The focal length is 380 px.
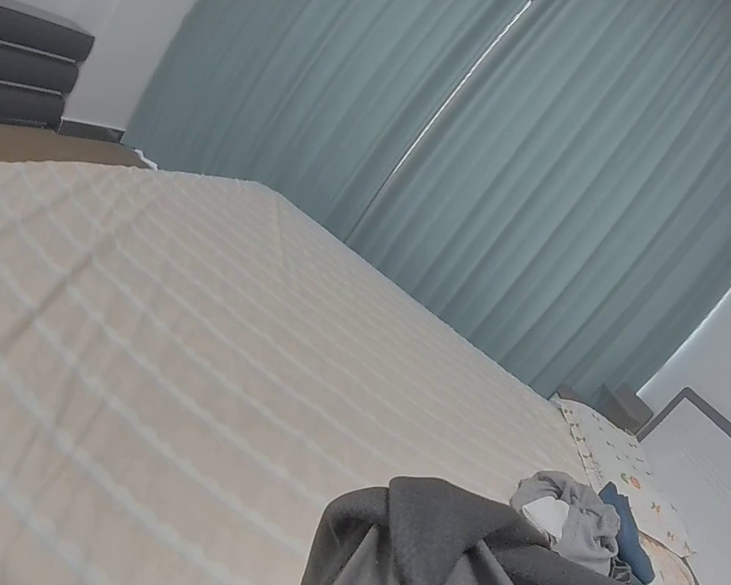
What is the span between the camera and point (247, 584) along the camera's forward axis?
285mm

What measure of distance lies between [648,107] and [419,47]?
1.112m

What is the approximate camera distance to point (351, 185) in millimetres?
1833

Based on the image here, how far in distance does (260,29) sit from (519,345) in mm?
2148

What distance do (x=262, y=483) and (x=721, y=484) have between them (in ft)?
4.575

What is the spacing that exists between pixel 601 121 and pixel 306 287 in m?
1.524

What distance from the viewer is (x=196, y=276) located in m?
0.678

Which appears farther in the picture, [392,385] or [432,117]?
[432,117]

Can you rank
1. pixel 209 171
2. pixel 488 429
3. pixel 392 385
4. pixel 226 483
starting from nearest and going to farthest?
pixel 226 483 → pixel 392 385 → pixel 488 429 → pixel 209 171

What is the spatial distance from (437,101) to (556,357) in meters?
1.369

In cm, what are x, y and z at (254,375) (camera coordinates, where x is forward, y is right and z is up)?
(55.3, -16.8, -12.0)

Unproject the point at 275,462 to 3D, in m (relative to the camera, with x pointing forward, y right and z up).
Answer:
(0.434, -0.114, -0.205)

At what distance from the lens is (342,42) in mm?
1722

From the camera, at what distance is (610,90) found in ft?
4.634

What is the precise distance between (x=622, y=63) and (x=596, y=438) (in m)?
1.669

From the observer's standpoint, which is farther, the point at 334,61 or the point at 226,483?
the point at 334,61

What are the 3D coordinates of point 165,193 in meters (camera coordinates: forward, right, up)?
(0.889, -0.497, 0.248)

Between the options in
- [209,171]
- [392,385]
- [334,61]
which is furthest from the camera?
[209,171]

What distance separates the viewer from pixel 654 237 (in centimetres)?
147.2

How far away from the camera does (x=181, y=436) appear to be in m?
0.390

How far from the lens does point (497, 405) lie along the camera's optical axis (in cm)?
105.6

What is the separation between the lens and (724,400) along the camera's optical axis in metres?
1.031

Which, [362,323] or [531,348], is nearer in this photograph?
[362,323]
